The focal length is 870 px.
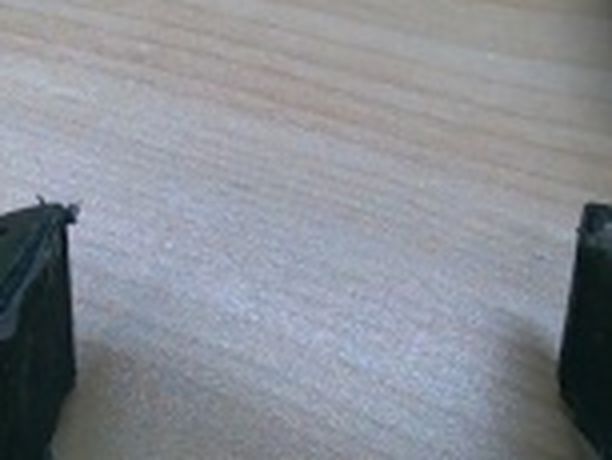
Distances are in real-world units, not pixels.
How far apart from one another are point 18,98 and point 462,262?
0.225 feet

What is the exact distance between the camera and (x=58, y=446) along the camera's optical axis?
4.04 inches

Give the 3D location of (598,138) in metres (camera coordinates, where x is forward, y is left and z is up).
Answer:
(0.128, -0.042, 0.013)

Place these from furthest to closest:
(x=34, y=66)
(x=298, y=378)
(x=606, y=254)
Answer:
(x=34, y=66) > (x=298, y=378) > (x=606, y=254)

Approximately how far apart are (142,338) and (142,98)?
1.51 inches

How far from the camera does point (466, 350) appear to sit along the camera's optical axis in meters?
0.111

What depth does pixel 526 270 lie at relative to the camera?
117 millimetres

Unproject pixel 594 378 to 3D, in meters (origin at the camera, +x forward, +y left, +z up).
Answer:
(0.089, -0.029, -0.015)

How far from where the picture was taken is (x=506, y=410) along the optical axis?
0.108 meters

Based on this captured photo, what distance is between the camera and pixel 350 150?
12.5cm

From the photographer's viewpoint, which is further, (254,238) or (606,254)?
(254,238)

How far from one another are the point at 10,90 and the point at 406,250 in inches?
2.49

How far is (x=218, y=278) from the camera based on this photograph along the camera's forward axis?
0.115 metres

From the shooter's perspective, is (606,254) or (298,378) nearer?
(606,254)

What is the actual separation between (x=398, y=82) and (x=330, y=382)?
48mm

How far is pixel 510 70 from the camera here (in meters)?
0.134

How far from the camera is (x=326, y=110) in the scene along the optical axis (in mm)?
129

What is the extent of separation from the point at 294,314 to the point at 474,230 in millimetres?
28

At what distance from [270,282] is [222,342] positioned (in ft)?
0.034

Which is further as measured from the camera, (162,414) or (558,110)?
(558,110)

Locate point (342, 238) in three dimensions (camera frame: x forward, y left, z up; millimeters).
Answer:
(118, -5, -1)

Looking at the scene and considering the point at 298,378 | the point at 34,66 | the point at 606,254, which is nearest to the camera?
the point at 606,254

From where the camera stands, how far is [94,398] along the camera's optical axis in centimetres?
10.6
